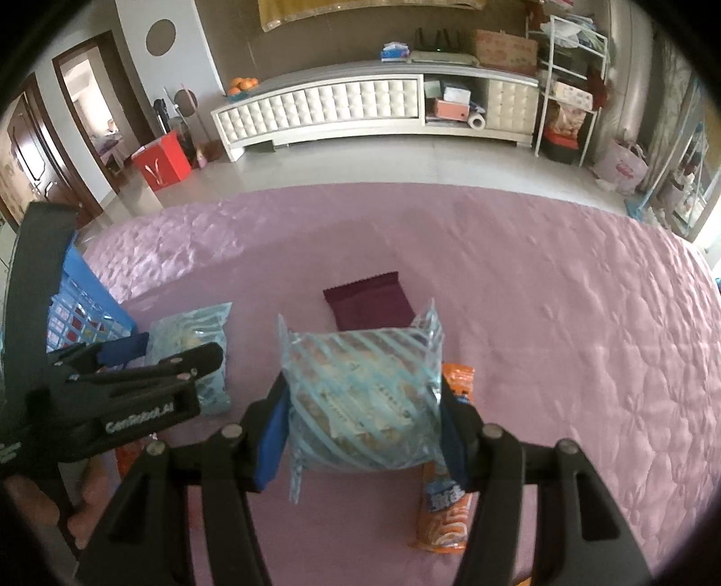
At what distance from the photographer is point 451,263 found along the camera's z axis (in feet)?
0.65

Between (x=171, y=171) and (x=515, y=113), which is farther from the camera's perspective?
(x=171, y=171)

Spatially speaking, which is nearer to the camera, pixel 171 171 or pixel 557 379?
pixel 557 379

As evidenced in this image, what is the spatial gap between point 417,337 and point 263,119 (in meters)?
1.55

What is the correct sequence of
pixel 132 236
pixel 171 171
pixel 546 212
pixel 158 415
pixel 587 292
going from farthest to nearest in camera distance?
1. pixel 171 171
2. pixel 132 236
3. pixel 546 212
4. pixel 587 292
5. pixel 158 415

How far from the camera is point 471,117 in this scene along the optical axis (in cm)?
103.1

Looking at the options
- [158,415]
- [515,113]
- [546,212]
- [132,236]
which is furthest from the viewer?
[515,113]

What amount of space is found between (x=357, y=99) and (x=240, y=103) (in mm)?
623

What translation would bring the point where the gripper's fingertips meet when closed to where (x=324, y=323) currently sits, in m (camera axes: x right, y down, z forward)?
(-0.027, -0.024, 0.057)

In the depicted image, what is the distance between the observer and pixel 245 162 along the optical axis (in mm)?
1339

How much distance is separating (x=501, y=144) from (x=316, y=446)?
1.54m

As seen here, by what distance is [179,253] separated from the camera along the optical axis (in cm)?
26.1

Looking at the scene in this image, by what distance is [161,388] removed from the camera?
0.303 ft

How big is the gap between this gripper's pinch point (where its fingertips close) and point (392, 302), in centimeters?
6.9

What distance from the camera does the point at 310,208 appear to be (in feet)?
0.85

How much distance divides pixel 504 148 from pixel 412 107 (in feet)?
1.67

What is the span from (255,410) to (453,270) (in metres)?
0.17

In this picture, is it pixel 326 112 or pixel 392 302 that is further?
pixel 326 112

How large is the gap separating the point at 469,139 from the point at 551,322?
4.561 ft

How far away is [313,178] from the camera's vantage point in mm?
1116

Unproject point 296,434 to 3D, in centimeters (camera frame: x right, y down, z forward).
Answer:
(-2.5, 4.9, 9.5)

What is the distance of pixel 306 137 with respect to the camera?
124.9 centimetres

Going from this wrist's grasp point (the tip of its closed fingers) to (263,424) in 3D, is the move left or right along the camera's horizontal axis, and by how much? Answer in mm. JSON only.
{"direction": "left", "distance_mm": 31}

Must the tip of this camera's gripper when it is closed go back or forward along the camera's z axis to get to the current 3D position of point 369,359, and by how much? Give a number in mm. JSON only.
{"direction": "back", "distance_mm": 25}

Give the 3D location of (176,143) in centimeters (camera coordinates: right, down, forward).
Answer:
(-120.6, -105.7, 125.7)

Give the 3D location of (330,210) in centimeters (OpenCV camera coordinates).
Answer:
(-2.9, -9.1, 25.3)

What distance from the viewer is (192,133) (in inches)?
54.84
